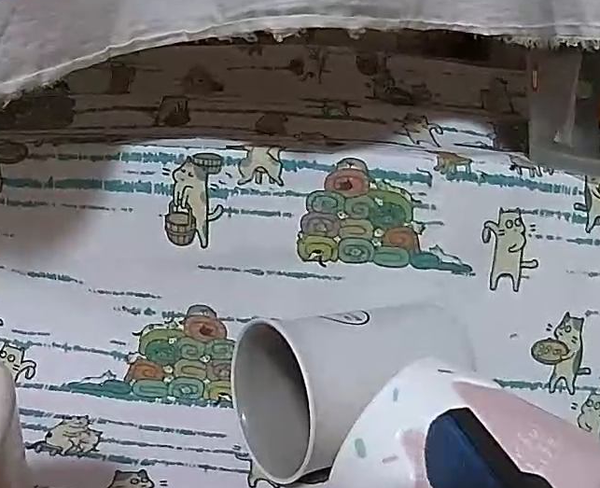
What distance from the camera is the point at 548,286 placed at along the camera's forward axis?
349 millimetres

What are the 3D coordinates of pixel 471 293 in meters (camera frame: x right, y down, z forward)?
(0.110, 0.031, 0.351)

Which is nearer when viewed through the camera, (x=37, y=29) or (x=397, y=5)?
(x=37, y=29)

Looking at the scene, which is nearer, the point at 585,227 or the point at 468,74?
the point at 585,227

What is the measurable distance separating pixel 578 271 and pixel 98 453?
313 mm

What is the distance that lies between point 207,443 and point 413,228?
0.569ft

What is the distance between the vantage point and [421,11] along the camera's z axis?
1.063 feet

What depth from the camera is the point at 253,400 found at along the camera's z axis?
1.015 ft

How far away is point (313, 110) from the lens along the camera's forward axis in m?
0.426

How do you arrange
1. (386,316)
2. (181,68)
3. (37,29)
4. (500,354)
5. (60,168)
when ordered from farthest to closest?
1. (181,68)
2. (500,354)
3. (60,168)
4. (386,316)
5. (37,29)

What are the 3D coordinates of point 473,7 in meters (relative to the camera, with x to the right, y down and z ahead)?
(0.119, -0.152, 0.343)

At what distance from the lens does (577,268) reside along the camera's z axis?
0.348 metres

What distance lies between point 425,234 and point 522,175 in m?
0.073

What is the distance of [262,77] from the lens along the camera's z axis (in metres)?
0.467

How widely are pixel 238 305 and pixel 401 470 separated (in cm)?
17.9

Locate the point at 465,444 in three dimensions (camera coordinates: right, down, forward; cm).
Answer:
(3.2, 3.6, 9.9)

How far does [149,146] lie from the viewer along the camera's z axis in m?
0.330

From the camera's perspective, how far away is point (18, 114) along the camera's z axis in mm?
404

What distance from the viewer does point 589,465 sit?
0.577 feet

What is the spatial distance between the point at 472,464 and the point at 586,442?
12.7 centimetres

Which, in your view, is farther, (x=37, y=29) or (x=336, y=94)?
(x=336, y=94)

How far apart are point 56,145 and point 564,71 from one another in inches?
12.74

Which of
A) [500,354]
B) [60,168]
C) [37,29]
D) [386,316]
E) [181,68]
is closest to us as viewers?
[37,29]
